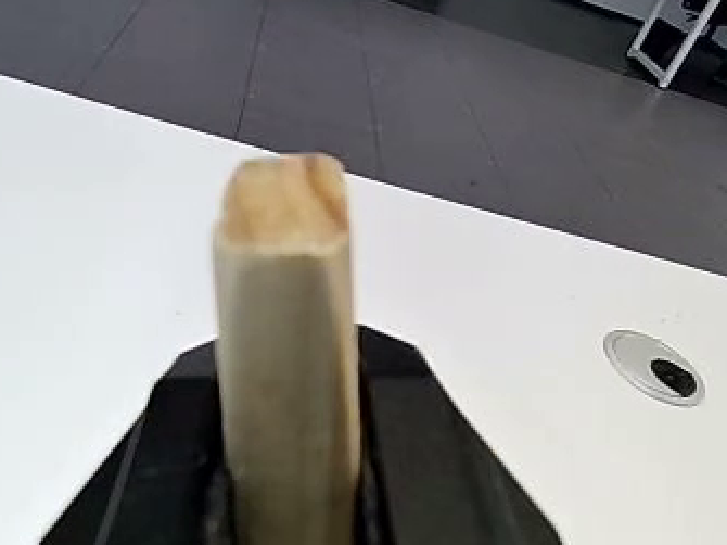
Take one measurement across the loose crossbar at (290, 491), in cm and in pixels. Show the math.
True size ≈ 1.3 cm
Opposite edges: (234, 494), (357, 489)
Size in the image = √((357 − 234)² + (494 − 489)²) = 123 px
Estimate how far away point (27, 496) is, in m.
0.232
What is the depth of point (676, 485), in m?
0.337
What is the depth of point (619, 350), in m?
0.418
